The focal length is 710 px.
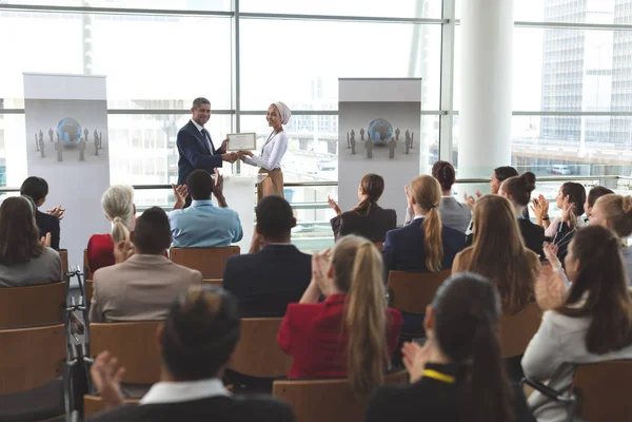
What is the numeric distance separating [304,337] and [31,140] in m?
5.63

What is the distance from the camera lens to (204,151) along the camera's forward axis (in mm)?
7004

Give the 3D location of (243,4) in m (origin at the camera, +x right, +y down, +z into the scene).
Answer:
(-0.93, -2.65, 9.13)

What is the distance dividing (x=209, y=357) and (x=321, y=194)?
311 inches

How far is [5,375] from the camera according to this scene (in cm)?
284

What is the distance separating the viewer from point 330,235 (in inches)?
392

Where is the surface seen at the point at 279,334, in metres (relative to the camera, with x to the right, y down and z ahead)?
(-0.13, 0.44, 2.52)

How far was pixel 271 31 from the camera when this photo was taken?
9.34 m

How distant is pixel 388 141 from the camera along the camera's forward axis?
318 inches

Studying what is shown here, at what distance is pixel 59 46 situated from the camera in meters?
8.63

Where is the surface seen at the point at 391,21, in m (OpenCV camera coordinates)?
(1.03, -2.60, 9.75)

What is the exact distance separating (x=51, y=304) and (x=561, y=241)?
10.6 feet

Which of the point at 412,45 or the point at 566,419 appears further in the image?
the point at 412,45

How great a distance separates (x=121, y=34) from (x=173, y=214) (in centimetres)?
468

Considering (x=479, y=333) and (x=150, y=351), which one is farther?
(x=150, y=351)

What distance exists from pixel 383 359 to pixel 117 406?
0.98 m

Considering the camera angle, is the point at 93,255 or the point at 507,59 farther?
the point at 507,59

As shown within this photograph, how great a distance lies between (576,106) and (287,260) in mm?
8717

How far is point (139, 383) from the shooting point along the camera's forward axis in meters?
2.96

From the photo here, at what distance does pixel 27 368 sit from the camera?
2881mm

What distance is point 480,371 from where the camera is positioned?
169 centimetres

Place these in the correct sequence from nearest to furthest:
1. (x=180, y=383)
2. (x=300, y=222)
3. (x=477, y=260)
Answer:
(x=180, y=383), (x=477, y=260), (x=300, y=222)

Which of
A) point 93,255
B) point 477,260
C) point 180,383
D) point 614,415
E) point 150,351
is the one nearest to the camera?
point 180,383
